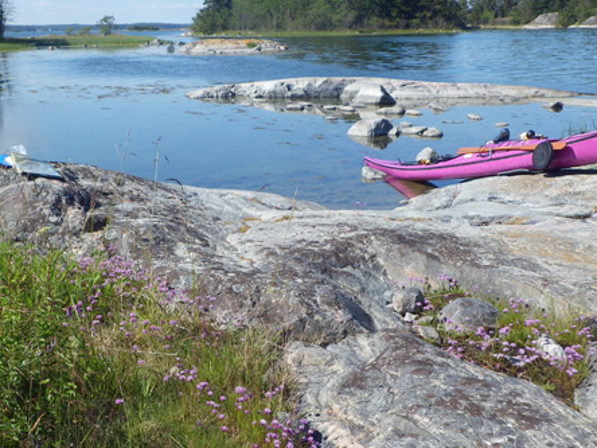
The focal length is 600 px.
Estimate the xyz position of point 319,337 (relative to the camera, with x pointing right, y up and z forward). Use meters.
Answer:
(0.14, -0.81, 4.35)

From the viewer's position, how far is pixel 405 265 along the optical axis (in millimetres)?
5630

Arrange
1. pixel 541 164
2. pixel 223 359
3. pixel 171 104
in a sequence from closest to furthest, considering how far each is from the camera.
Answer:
pixel 223 359, pixel 541 164, pixel 171 104

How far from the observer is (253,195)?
9.24 meters

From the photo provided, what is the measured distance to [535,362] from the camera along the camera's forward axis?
419 centimetres

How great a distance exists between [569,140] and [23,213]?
10.7 meters

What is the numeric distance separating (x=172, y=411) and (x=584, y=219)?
24.7ft

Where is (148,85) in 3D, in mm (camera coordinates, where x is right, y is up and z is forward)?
(-9124, 8425, 35783)

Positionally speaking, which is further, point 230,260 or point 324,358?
point 230,260

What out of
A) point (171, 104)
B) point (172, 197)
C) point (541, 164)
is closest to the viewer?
point (172, 197)

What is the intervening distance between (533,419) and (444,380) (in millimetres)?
476

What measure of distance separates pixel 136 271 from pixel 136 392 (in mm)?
1474

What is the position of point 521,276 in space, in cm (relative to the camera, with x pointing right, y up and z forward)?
(184, -44, 533)

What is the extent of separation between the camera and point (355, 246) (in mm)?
5783

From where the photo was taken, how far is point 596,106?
27273 millimetres

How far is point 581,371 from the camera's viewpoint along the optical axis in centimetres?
405

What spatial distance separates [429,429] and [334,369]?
3.35 feet

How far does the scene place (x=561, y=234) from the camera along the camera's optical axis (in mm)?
6842

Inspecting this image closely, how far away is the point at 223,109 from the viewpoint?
2714 centimetres

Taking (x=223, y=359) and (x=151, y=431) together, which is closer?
(x=151, y=431)

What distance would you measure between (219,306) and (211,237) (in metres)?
1.81

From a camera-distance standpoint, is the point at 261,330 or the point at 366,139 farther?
the point at 366,139

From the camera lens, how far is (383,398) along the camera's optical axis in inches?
135
